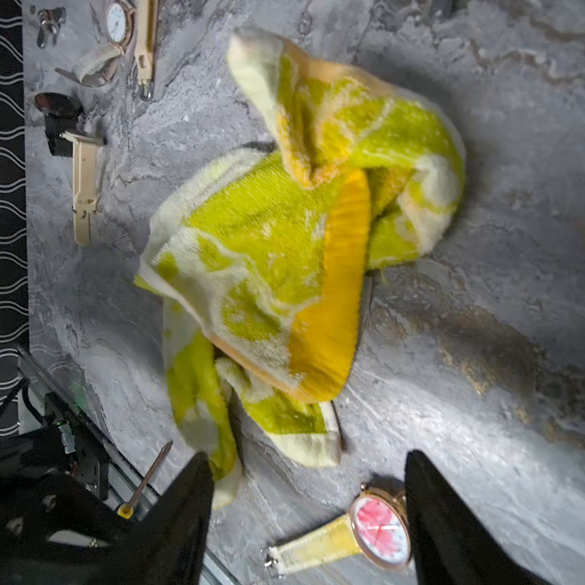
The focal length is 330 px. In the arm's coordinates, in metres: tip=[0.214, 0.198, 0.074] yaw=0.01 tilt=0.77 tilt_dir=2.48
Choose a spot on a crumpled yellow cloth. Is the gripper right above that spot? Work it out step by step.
Crumpled yellow cloth: at (288, 243)
Going straight down, the gripper lands at: (403, 403)
Error right in the image ≈ -0.044 m
Error up in the image ≈ 0.068 m
Image right, in the arm's axes = (cos(yaw), sin(yaw)) = (cos(0.01), sin(0.01)) = (1.000, 0.010)
Image up, in the arm's axes = (-sin(yaw), cos(yaw)) = (-0.010, 1.000)
Move = error right * image right + error up * image up = -0.044 * (1.000, 0.010) + 0.068 * (-0.010, 1.000) = (-0.045, 0.068) m
Goal = tip + move = (0.214, 0.198) + (-0.045, 0.068) = (0.169, 0.266) m
Length of the move = sqrt((-0.045)^2 + 0.068^2) = 0.082 m
Lined up (within 0.02 m)? 0.082 >= 0.02, so no
